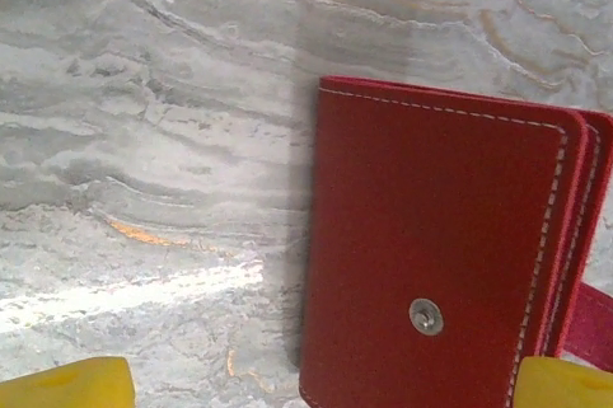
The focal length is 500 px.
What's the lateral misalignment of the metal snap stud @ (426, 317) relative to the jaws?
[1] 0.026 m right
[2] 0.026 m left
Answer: [1] 0.026 m right
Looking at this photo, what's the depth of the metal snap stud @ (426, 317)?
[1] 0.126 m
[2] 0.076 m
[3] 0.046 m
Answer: [1] 0.126 m
